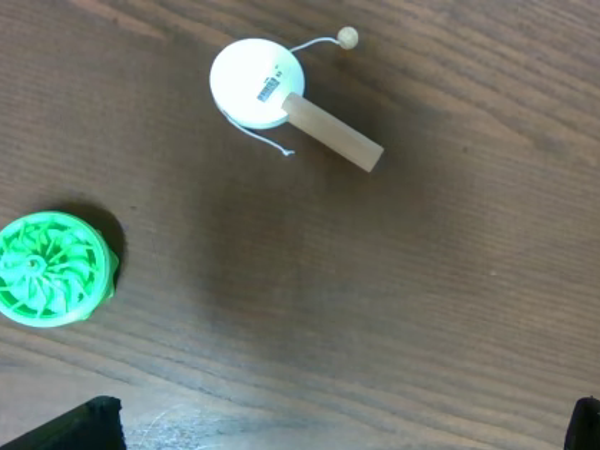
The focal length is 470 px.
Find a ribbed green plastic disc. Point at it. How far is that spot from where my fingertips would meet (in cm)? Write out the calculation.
Where the fingertips would meet: at (333, 424), depth ≈ 9.5 cm
Ribbed green plastic disc: at (50, 258), depth ≈ 20.7 cm
Ahead = object depth − fingertip depth = 20.7 − 9.5 = 11.2 cm
Right of the fingertips ≈ -12.8 cm
Down from the fingertips ≈ -3.4 cm
Distance = √(ahead² + right² + down²) = √(11.2² + (-12.8)² + (-3.4)²) = 17.3 cm
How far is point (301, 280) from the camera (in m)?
0.248
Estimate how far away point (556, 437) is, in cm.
26.6
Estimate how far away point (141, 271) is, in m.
0.234
